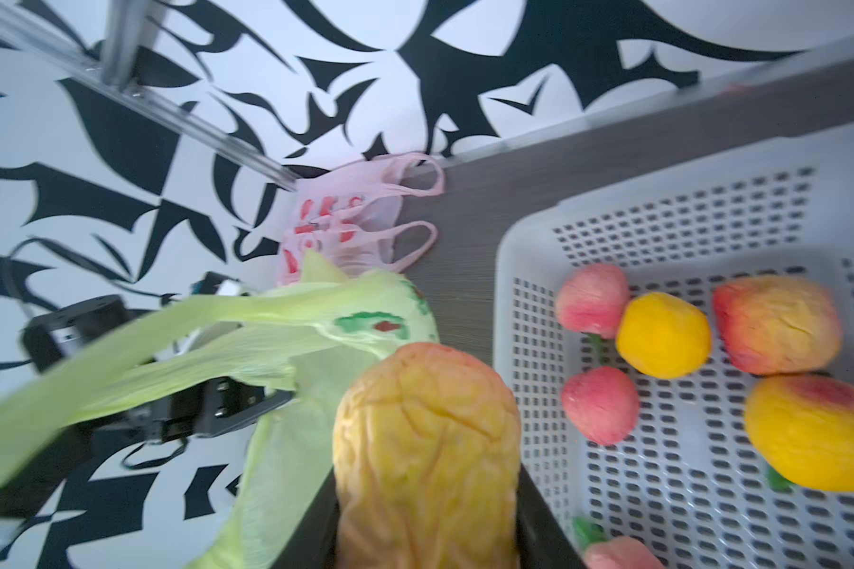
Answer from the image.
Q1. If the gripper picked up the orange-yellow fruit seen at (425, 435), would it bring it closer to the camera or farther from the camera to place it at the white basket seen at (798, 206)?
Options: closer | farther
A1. farther

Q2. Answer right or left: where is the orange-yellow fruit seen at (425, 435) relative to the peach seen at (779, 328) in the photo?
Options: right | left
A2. left

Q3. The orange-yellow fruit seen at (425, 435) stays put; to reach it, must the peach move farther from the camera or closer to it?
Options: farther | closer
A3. closer

